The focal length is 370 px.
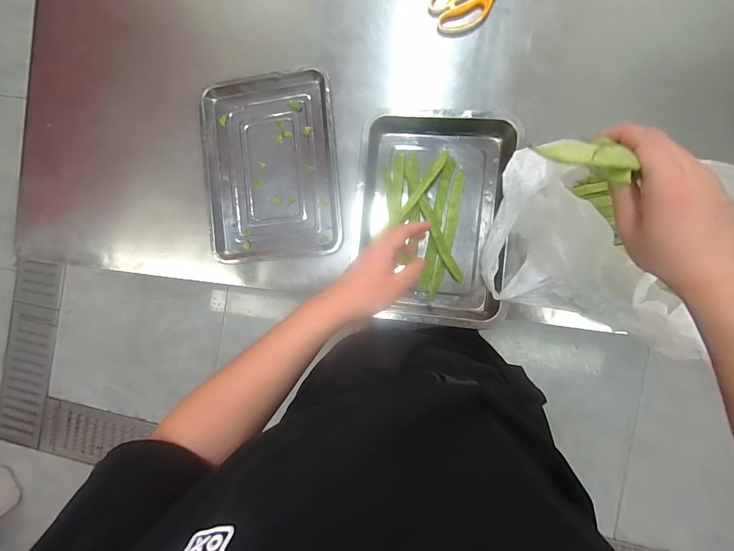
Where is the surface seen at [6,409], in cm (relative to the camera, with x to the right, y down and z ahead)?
(-172.4, 64.1, 167.9)

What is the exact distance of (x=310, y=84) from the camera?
0.69 metres

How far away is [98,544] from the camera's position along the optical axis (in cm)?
25.2

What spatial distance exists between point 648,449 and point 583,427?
0.685 ft

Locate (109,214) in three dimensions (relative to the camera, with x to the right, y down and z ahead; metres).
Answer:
(-0.546, -0.129, 0.758)

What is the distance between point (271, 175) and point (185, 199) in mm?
191

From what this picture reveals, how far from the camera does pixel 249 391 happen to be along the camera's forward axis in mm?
396

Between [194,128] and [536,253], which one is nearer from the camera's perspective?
[536,253]

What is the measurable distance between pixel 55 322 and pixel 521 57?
210.9 centimetres

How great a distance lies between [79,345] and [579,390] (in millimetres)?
2161

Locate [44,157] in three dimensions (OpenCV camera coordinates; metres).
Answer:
(-0.691, -0.251, 0.759)

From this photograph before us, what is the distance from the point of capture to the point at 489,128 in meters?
0.64

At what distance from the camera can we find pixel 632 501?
4.608 ft

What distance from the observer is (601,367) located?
1409mm

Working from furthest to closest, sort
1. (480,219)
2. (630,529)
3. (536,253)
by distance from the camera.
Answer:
(630,529) > (480,219) > (536,253)

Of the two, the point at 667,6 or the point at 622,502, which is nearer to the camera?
the point at 667,6

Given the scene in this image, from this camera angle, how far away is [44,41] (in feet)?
2.42

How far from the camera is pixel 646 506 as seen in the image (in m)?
1.38

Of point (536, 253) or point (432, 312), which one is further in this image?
point (432, 312)

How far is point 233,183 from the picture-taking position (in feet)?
2.33

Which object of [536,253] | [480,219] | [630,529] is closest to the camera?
[536,253]

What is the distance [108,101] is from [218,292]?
0.94 metres

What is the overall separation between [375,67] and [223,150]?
32.6 centimetres
